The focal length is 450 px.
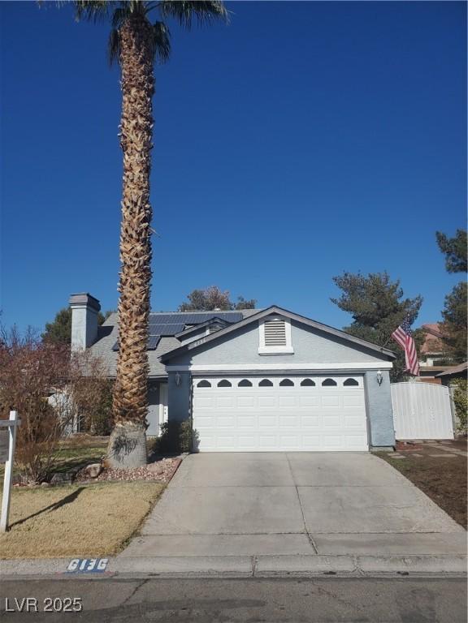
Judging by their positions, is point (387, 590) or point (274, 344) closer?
point (387, 590)

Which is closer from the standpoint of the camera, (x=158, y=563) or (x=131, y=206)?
(x=158, y=563)

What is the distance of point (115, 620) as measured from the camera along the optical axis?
4.58 metres

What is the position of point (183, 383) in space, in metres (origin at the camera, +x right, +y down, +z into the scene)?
(-1.54, 2.18, 13.74)

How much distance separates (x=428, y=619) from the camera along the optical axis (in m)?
4.51

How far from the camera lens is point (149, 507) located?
27.1 ft

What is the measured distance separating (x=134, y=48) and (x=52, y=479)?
35.5ft

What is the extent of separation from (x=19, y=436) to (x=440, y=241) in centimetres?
2162

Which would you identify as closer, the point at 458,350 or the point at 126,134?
the point at 126,134

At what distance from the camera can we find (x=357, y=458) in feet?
39.6

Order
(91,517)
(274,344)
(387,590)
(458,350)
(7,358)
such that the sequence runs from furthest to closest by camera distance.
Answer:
(458,350), (274,344), (7,358), (91,517), (387,590)

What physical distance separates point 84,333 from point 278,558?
54.5ft

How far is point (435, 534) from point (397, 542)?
795 mm

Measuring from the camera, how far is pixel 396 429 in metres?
16.3

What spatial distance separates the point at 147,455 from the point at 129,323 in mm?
3456

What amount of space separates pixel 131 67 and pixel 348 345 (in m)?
9.82

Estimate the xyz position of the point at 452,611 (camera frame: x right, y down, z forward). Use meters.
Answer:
(2.25, 3.09, 4.66)

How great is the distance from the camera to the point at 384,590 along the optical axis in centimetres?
514

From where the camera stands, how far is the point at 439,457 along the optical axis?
12.2 meters

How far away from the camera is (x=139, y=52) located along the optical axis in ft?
38.8

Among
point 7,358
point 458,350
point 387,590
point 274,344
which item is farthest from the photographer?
point 458,350

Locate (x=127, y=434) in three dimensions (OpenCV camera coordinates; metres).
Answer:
(-2.53, 2.94, 10.80)

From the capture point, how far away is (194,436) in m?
13.4
